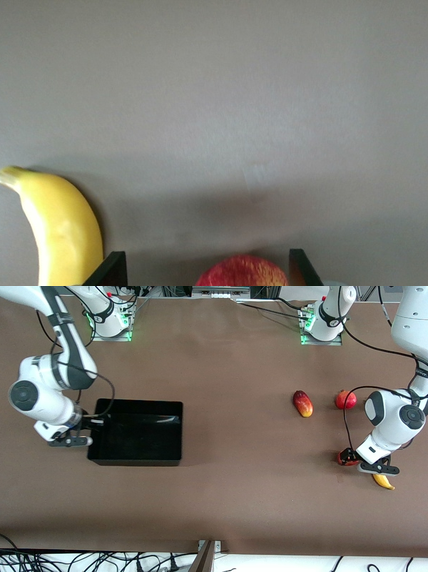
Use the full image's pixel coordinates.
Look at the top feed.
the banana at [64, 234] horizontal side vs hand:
left
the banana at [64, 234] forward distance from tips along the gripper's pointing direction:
0.03 m
